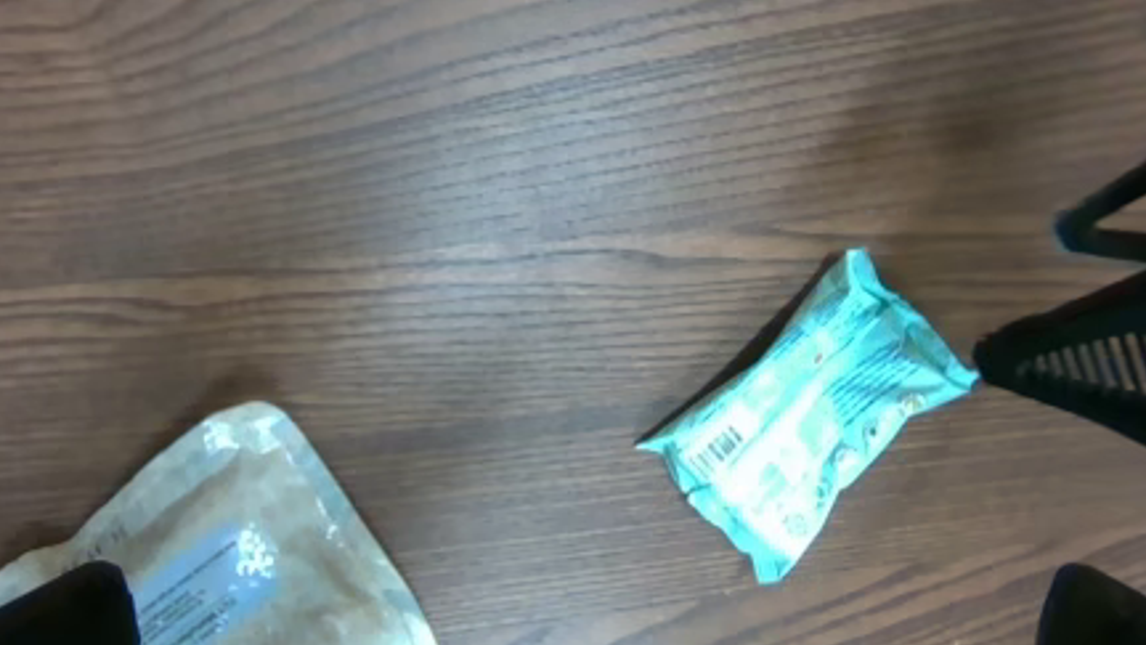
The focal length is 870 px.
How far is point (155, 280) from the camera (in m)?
0.34
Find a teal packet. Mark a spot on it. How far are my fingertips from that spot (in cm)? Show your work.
Where the fingertips would meet: at (565, 611), depth: about 9.5 cm
Teal packet: at (783, 436), depth: about 37.4 cm
Forward = object depth - fingertip depth = 37.4 - 9.5 = 27.9 cm
Right of the fingertips: about 9.2 cm
Down from the fingertips: about 2.3 cm
Distance = sqrt(forward^2 + right^2 + down^2) = sqrt(27.9^2 + 9.2^2 + 2.3^2) = 29.5 cm
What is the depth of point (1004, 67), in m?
0.41
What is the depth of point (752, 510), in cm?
37.2
